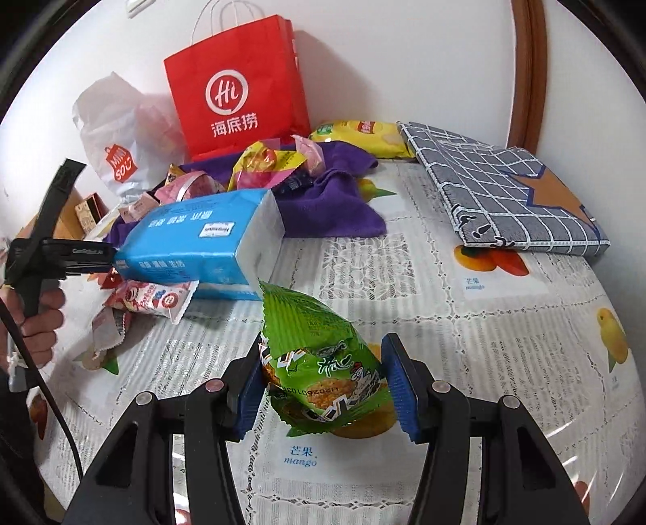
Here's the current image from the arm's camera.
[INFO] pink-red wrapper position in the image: [149, 299]
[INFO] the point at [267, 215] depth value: 191 millimetres.
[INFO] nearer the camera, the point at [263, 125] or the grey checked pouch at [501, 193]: The grey checked pouch at [501, 193].
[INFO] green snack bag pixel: [318, 364]
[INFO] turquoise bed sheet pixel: Can't see any turquoise bed sheet.
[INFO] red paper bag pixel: [235, 88]
